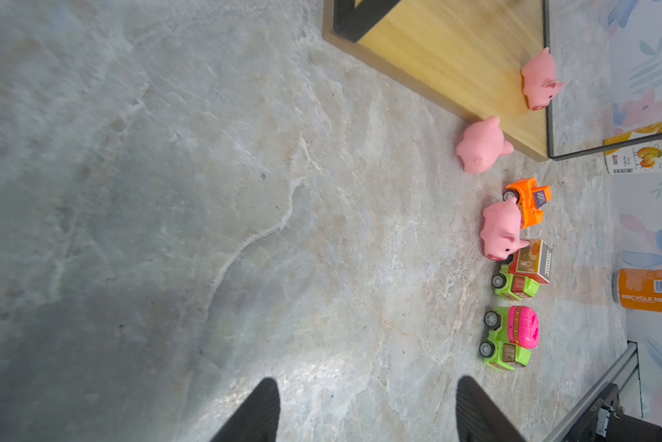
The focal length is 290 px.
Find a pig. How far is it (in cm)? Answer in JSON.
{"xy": [541, 88], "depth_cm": 28.2}
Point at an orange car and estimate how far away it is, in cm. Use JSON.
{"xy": [532, 197], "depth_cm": 27.1}
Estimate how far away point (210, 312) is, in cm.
12.1
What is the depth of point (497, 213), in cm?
24.3
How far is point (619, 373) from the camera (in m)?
0.518
